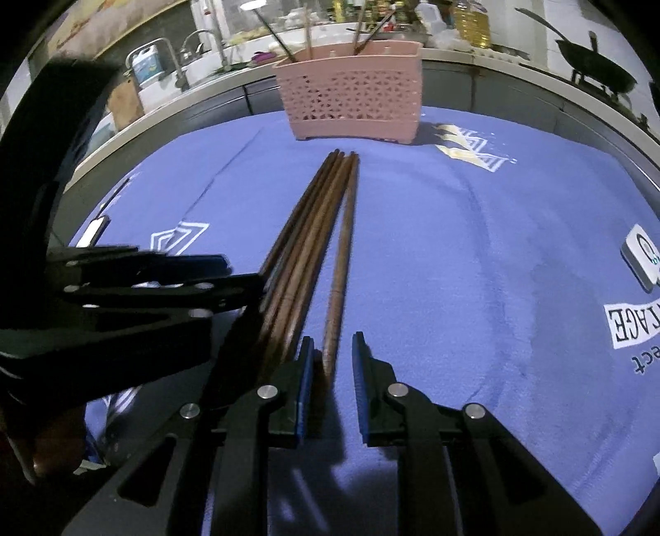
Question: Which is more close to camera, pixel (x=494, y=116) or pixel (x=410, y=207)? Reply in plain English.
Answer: Pixel (x=410, y=207), I think.

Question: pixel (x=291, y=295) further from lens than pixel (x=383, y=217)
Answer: no

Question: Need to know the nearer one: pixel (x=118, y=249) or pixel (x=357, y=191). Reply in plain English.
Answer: Pixel (x=118, y=249) is the nearer one.

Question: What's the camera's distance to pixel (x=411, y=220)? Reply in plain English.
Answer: It's roughly 17 centimeters from the lens.

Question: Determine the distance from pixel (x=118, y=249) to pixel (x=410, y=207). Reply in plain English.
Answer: Estimated: 21 centimeters.

